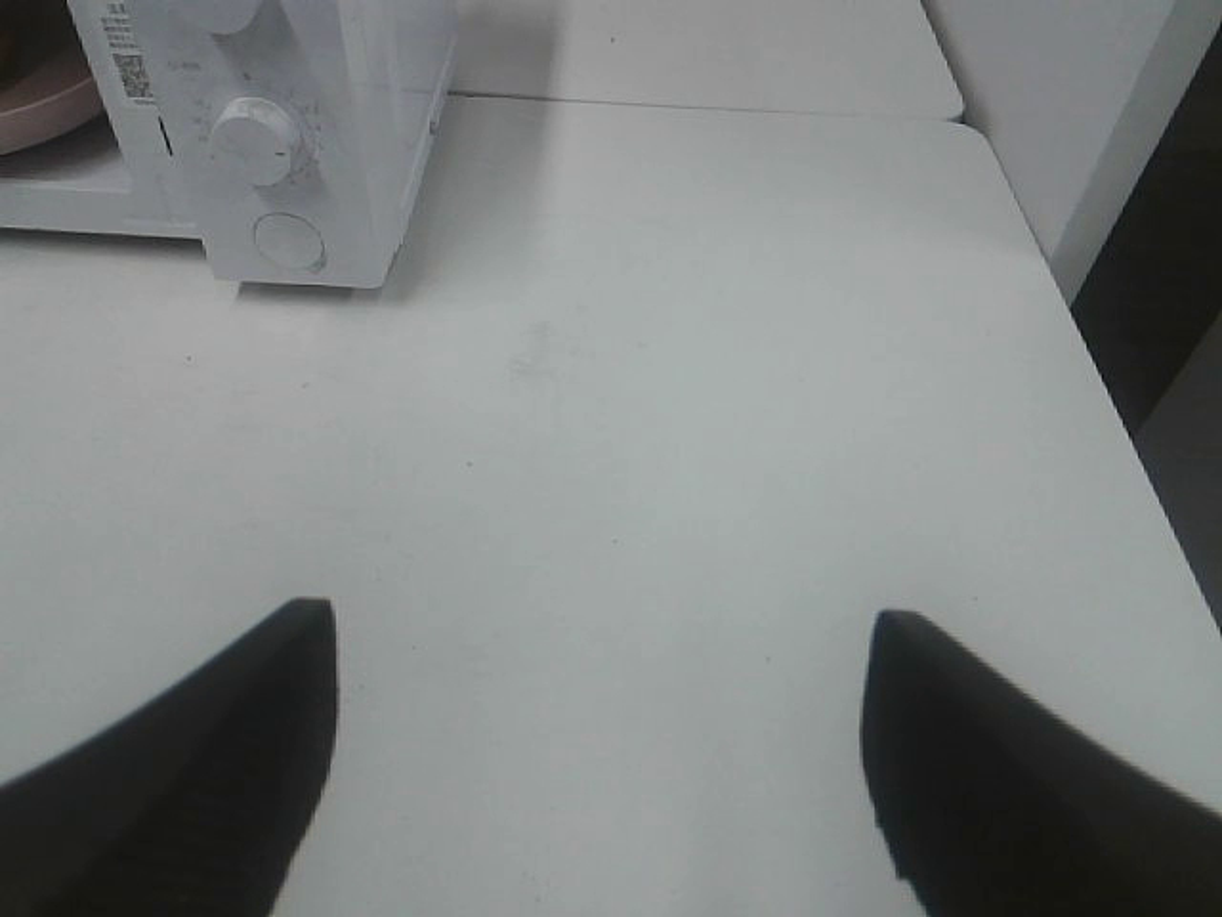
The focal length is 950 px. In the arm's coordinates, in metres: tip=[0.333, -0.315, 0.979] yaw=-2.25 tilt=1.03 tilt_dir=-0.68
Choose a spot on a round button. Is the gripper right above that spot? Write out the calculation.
Round button: pixel (287, 239)
Spot straight below the gripper: below the image
Error right in the image: about -0.158 m
Error up in the image: about 0.336 m
Image right, in the arm's axes = (cos(yaw), sin(yaw)) = (cos(-2.25), sin(-2.25)) = (-0.628, -0.778)
Image up, in the arm's axes = (-sin(yaw), cos(yaw)) = (0.778, -0.628)
Move = error right * image right + error up * image up = -0.158 * (-0.628, -0.778) + 0.336 * (0.778, -0.628) = (0.361, -0.088) m
New position = tip + move = (0.333, -0.315) + (0.361, -0.088) = (0.694, -0.403) m
Distance to move = sqrt(0.361^2 + (-0.088)^2) = 0.372 m
Lined up (within 0.02 m)? 0.372 >= 0.02, so no
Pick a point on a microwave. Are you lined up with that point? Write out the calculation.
Microwave: pixel (256, 128)
Spot straight below the gripper: below the image
Error right in the image: about -0.153 m
Error up in the image: about 0.328 m
Image right, in the arm's axes = (cos(yaw), sin(yaw)) = (cos(-2.25), sin(-2.25)) = (-0.628, -0.778)
Image up, in the arm's axes = (-sin(yaw), cos(yaw)) = (0.778, -0.628)
Move = error right * image right + error up * image up = -0.153 * (-0.628, -0.778) + 0.328 * (0.778, -0.628) = (0.351, -0.087) m
New position = tip + move = (0.333, -0.315) + (0.351, -0.087) = (0.684, -0.402) m
Distance to move = sqrt(0.351^2 + (-0.087)^2) = 0.362 m
Lined up (within 0.02 m)? 0.362 >= 0.02, so no
